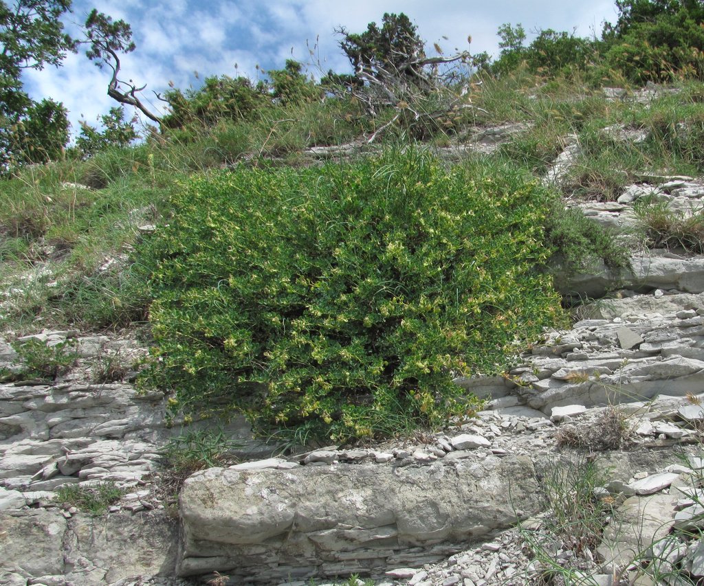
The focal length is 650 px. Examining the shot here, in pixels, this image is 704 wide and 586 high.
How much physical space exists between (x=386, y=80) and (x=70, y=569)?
24.7 ft

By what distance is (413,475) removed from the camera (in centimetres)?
382

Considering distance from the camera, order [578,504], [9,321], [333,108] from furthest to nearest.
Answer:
1. [333,108]
2. [9,321]
3. [578,504]

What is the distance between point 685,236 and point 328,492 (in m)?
4.31

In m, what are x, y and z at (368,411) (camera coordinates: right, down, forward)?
(0.11, 0.79, 4.30)

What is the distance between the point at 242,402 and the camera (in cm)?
469

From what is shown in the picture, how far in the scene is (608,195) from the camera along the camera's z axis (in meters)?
6.78

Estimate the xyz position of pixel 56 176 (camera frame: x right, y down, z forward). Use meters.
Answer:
(-4.12, -1.63, 8.98)

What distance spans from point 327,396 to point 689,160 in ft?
17.8

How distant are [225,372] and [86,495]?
121 centimetres

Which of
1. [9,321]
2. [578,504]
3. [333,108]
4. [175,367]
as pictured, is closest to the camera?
[578,504]

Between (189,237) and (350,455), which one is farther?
(189,237)

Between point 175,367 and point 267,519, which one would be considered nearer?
point 267,519

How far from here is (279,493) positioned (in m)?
3.76

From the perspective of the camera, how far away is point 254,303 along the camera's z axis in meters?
4.88

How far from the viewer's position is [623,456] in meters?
3.92

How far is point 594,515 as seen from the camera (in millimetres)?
3504

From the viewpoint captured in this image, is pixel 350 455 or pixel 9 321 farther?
pixel 9 321

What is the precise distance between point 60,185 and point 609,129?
7.06 metres

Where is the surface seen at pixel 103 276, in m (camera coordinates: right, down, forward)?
(-2.48, -0.16, 6.43)

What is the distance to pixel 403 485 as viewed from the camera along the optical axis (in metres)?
3.79

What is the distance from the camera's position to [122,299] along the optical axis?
236 inches

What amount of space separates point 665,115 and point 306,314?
5571mm
